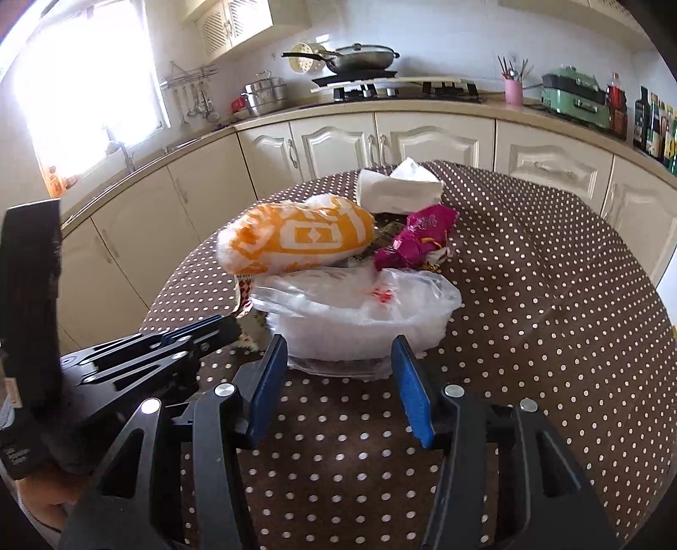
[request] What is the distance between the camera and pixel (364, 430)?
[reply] ~11.7 cm.
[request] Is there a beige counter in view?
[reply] Yep.
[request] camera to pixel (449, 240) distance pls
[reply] ~22.9 cm.
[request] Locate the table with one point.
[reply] (550, 276)
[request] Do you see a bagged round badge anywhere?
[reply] Nope.
